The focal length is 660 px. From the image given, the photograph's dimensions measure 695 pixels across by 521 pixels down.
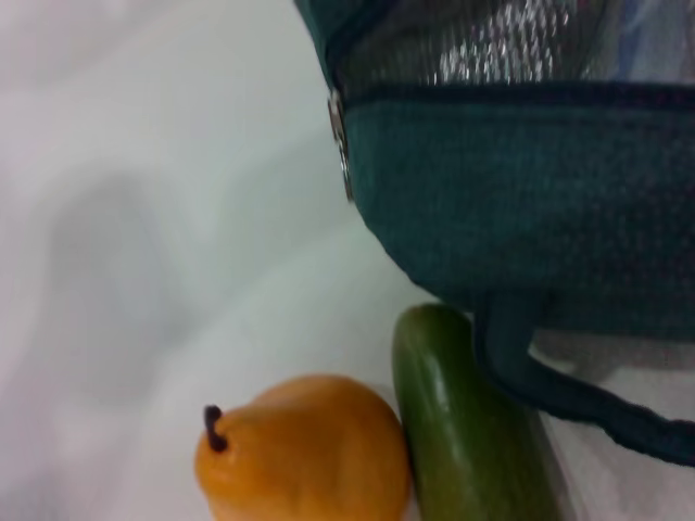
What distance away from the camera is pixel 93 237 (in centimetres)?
38.9

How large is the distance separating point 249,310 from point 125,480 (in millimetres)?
97

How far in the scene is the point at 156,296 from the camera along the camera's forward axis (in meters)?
0.357

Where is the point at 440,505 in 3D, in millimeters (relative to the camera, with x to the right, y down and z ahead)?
(30, 85, 230)

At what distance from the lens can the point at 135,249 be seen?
377 mm

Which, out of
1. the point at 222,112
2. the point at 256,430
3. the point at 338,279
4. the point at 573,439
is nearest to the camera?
the point at 256,430

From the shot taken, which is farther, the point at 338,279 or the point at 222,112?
the point at 222,112

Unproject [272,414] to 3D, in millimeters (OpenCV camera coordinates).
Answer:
(-28, 52, 226)

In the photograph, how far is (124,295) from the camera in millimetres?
362

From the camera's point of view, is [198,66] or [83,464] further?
[198,66]

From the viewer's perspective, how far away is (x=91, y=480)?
311 mm

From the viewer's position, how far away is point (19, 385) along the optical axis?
347mm

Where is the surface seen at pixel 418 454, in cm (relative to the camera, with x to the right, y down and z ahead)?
(2.3, 7.1, 24.3)

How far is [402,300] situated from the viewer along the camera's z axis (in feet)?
1.060

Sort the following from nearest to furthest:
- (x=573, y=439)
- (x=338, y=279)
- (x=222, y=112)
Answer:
1. (x=573, y=439)
2. (x=338, y=279)
3. (x=222, y=112)

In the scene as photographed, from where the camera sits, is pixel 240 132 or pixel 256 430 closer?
pixel 256 430

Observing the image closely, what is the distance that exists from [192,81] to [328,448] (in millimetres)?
300

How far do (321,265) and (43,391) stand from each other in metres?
0.157

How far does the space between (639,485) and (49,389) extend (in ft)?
0.923

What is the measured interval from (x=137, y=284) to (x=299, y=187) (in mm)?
105

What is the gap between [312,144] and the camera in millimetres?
390

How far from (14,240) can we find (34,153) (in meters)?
0.070

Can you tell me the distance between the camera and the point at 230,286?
35.0 centimetres
